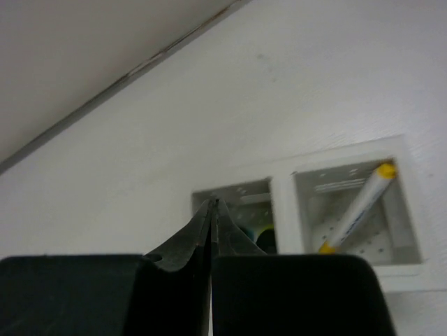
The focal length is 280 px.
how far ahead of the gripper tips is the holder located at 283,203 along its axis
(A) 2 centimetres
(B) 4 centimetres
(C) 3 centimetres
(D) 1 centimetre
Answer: B
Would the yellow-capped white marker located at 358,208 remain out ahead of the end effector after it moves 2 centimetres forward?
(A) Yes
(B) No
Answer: A
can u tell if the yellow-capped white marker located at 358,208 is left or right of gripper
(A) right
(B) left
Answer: A
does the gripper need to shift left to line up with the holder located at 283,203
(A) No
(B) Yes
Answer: A
